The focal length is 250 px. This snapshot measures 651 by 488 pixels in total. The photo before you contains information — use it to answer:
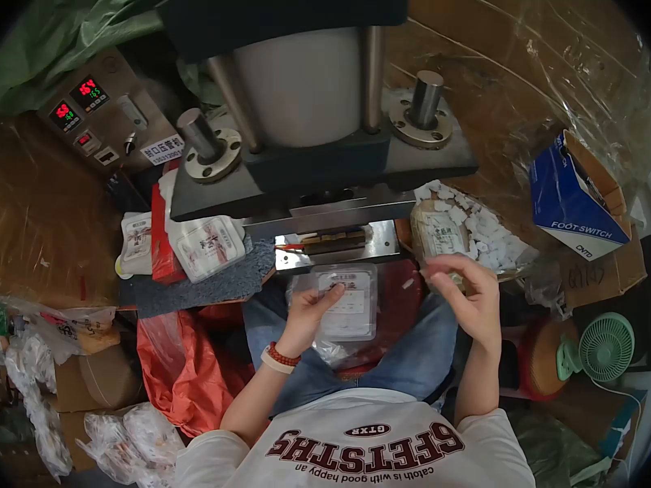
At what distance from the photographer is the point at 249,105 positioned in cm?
11.3

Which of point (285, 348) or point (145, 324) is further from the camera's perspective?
point (145, 324)

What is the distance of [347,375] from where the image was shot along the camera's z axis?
1.857ft

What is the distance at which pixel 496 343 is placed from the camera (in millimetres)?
238

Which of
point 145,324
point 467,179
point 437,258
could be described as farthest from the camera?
point 145,324

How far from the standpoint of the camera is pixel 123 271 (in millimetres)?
421

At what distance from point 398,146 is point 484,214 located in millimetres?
329

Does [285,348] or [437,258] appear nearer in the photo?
[437,258]

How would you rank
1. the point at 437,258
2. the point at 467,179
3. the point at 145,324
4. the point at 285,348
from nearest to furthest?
the point at 437,258 → the point at 467,179 → the point at 285,348 → the point at 145,324

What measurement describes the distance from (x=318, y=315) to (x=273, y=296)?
262 millimetres

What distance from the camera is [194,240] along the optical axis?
43.1cm

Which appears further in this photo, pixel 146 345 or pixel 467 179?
pixel 146 345

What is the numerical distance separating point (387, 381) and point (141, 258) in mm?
599

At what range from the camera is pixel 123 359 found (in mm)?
720

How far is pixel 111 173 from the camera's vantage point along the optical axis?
17.41 inches

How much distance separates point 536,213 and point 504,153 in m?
0.089

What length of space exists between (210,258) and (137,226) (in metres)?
0.234

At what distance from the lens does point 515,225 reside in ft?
0.998

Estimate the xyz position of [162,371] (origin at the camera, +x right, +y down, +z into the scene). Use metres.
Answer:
(-0.516, 0.400, 0.592)

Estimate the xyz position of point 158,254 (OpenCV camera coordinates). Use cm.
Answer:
(-32.8, 1.8, 41.2)

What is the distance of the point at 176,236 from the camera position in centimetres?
42.3

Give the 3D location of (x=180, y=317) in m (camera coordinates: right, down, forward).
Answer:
(-0.394, 0.197, 0.579)

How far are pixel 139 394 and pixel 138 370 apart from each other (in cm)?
10.3
